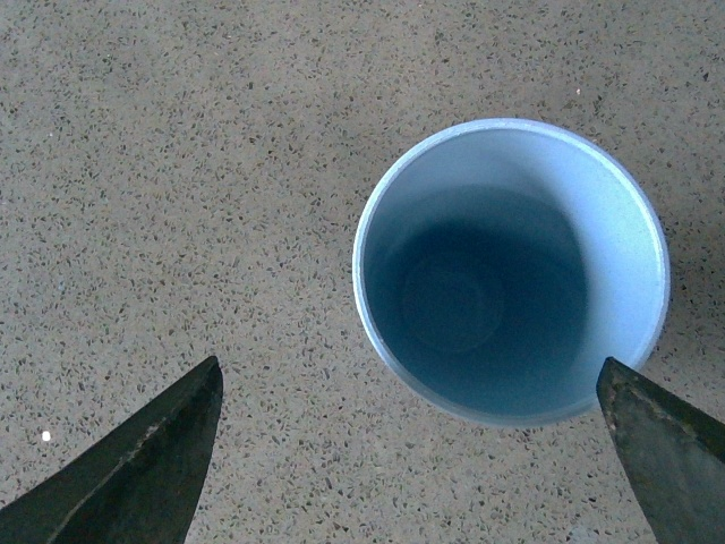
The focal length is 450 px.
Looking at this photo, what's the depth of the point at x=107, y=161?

about 23.8 centimetres

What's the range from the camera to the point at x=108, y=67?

about 24.8 centimetres

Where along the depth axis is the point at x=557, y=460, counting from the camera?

about 20.0 centimetres

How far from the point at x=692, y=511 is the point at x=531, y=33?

about 23.7 centimetres

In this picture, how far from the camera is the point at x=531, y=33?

about 23.7 centimetres

